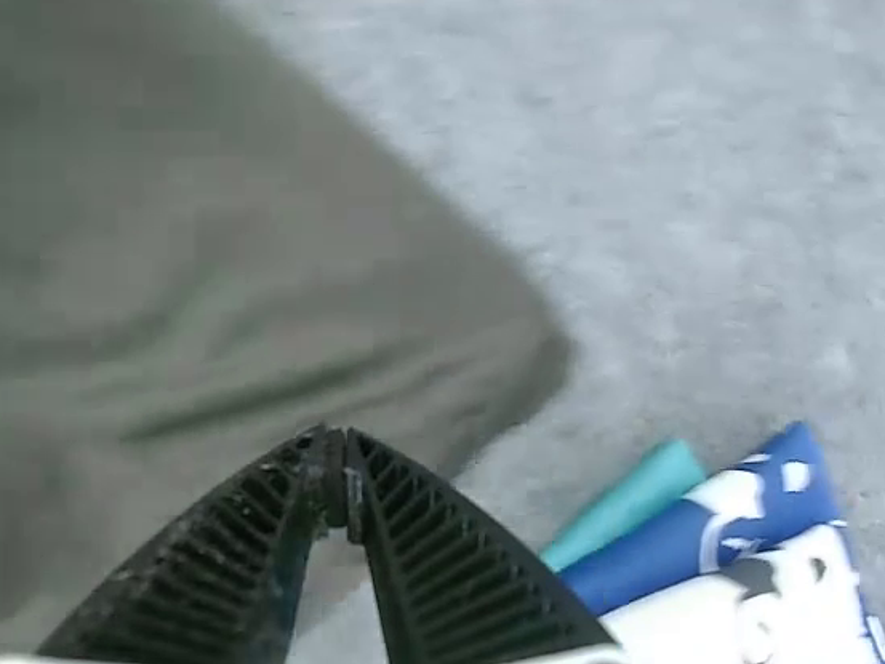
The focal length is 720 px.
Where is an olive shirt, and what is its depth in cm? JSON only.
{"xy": [128, 250], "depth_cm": 23.0}
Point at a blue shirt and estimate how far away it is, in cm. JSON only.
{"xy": [719, 524], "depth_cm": 24.8}
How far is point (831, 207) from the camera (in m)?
0.27
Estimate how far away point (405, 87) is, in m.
0.23
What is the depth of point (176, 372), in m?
0.23
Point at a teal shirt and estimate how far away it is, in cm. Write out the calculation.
Position in the image: (623, 514)
Endpoints: (607, 490), (633, 526)
Size in pixels = √((633 − 607)² + (526 − 490)²) = 44 px
Actual size ≈ 1.5 cm
Depth = focal length × actual size ÷ size in pixels = 720 × 1.5 ÷ 44 = 24.5 cm
